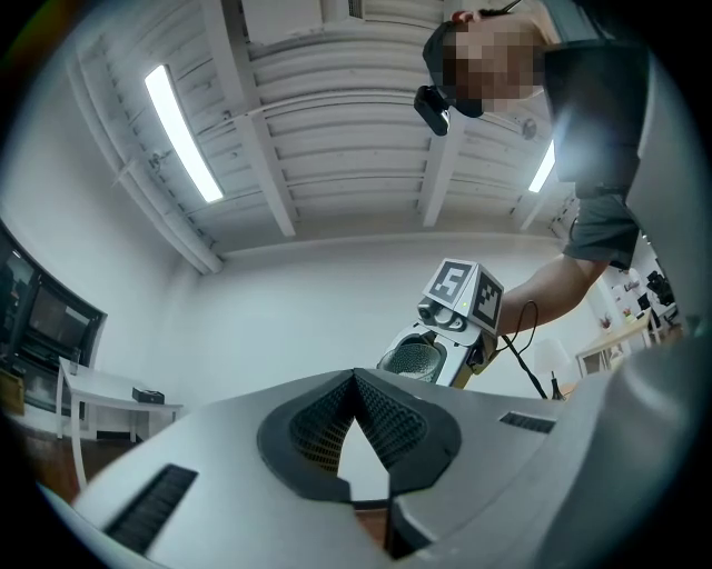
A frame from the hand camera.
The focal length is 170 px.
Say the depth of the cup at (417, 358). Measure in metres. -> approx. 0.20 metres
Depth estimate for the spot at (438, 222), please. Measure in metres. -> approx. 1.87 metres
Camera distance of the spot at (245, 143) (metres)? -> approx. 0.99 metres
